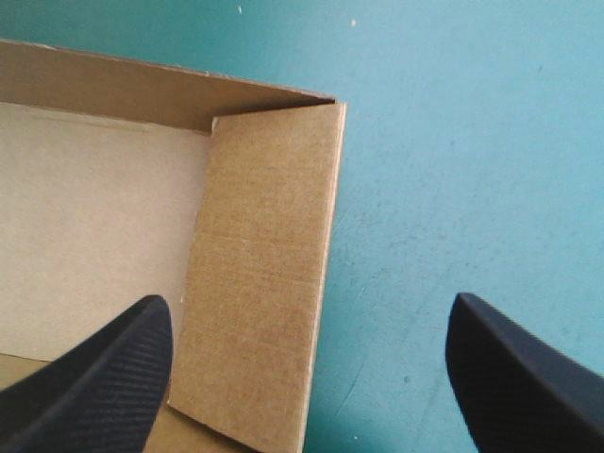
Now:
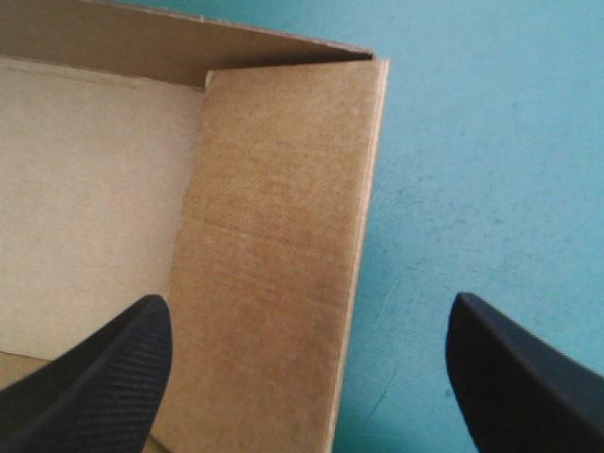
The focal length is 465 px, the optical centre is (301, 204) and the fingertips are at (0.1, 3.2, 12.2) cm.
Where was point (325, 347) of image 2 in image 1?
[304, 312]
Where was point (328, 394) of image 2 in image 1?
[307, 345]
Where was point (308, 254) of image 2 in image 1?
[291, 248]
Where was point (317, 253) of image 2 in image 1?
[298, 246]
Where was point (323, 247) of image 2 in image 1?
[302, 241]
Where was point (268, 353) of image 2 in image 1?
[264, 324]
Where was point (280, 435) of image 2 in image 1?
[274, 381]
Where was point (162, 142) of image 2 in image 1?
[168, 177]
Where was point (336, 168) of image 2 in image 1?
[310, 183]
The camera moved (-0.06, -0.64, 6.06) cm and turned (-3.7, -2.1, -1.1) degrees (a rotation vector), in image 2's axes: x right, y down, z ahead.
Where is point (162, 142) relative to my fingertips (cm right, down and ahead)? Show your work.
In image 1: (168, 177)
Lens distortion: small
Corrected for the turn = (168, 177) rotated by (3.7, 2.1, 1.1) degrees = (186, 145)
Parallax in x = 186 - 162 = 24 px
Pixels from centre = 186 - 301 = -115 px
Depth = (focal length * move right - pixels from centre * move ahead) / parallax = (465 * (-0.06) - (-115) * 6.06) / 24 = (-27.9 - (-696.9)) / 24 = 669 / 24 = 27.9 cm
Right of the camera = (x - centre x) * depth / focal length = (162 - 301) * 27.9 / 465 = -8.3 cm
Down from the camera = (y - centre y) * depth / focal length = (142 - 204) * 27.9 / 465 = -3.7 cm
From the fingertips = (right, down, depth) - fingertips = (-8.3, -3.7, 27.9) - (0.1, 3.2, 12.2) = (-8.4, -6.9, 15.7) cm
Between the fingers? no
